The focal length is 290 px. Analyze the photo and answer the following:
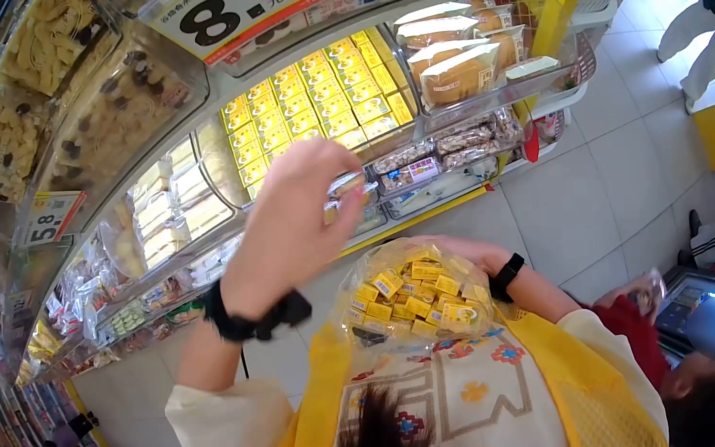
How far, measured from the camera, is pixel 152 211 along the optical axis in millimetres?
388

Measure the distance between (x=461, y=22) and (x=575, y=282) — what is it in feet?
5.072

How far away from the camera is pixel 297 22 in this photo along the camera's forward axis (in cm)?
14.4

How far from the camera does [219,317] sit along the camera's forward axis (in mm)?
224

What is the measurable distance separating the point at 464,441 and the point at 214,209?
0.385 metres

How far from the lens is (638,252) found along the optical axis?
113.9 cm

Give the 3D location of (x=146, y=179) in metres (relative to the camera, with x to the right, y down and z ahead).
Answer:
(-0.346, -0.075, 0.386)

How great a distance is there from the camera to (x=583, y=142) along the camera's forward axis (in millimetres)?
1157

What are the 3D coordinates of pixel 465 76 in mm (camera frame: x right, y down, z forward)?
(106, -150, 255)

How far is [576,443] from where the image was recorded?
0.404ft

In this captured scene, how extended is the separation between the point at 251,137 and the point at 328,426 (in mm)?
343

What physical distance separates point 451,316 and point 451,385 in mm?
77

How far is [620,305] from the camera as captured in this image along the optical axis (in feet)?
1.549

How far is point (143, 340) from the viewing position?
963mm

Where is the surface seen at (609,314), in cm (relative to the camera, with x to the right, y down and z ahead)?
(57.3, 20.4, 46.3)

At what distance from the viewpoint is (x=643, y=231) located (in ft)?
3.703
